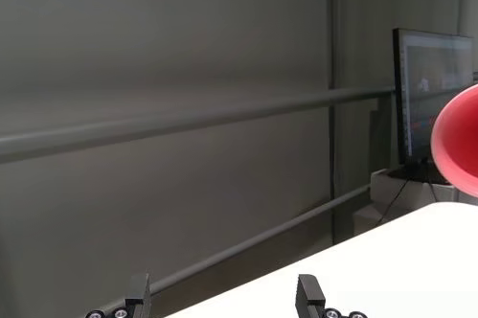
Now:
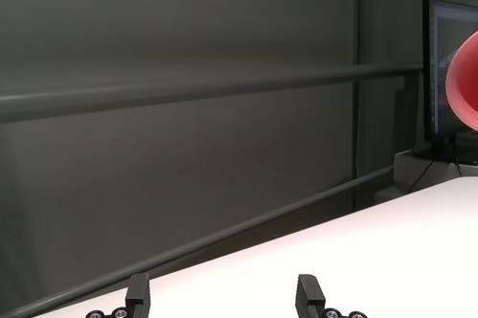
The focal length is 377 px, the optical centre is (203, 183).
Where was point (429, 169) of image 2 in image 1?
[404, 188]
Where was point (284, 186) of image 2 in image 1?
[266, 208]
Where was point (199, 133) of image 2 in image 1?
[180, 160]
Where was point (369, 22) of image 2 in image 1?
[342, 46]
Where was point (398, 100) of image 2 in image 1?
[373, 121]
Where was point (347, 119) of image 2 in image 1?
[324, 139]
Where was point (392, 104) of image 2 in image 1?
[366, 124]
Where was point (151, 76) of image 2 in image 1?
[131, 105]
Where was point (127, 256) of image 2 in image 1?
[110, 288]
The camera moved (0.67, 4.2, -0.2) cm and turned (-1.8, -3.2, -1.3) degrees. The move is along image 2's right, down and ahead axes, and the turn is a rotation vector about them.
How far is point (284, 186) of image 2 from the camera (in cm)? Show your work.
Same point in image 1: (266, 208)
Lens distortion: small
With the camera's turn undone = (266, 208) rotated by (1.8, 3.2, 1.3) degrees = (287, 198)
Disparity in y = 198 − 186 = 12 px
Pixels from centre = 198 − 183 = 15 px
Depth = (focal length × move down − pixels from centre × move ahead) / disparity = (377 × 4.2 − 15 × (-0.2)) / 12 = (1583.4 − (-3)) / 12 = 1586.4 / 12 = 132.2 cm
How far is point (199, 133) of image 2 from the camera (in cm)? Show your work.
Same point in image 1: (180, 160)
Lens distortion: small
With the camera's turn undone = (180, 160) rotated by (1.8, 3.2, 1.3) degrees = (202, 148)
Disparity in y = 148 − 133 = 15 px
Pixels from centre = 148 − 183 = -35 px
Depth = (focal length × move down − pixels from centre × move ahead) / disparity = (377 × 4.2 − (-35) × (-0.2)) / 15 = (1583.4 − 7) / 15 = 1576.4 / 15 = 105.1 cm
